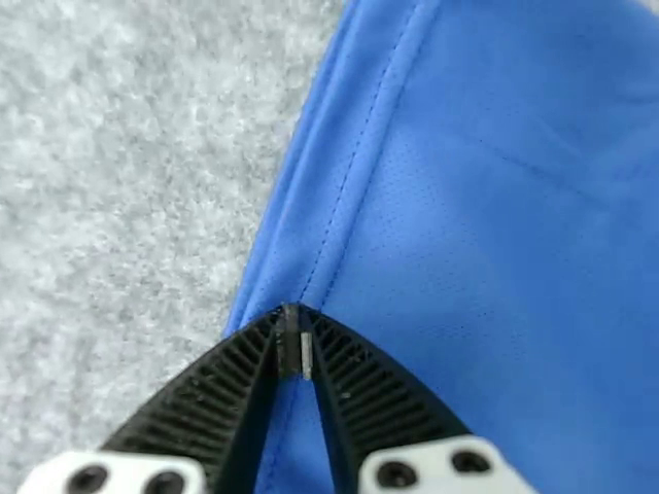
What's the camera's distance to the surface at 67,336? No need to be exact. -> 12 centimetres
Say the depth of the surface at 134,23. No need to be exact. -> 11 centimetres
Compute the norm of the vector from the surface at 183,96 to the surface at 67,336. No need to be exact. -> 7 centimetres
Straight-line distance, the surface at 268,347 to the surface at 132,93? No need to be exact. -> 7 centimetres
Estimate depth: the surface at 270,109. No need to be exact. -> 11 centimetres
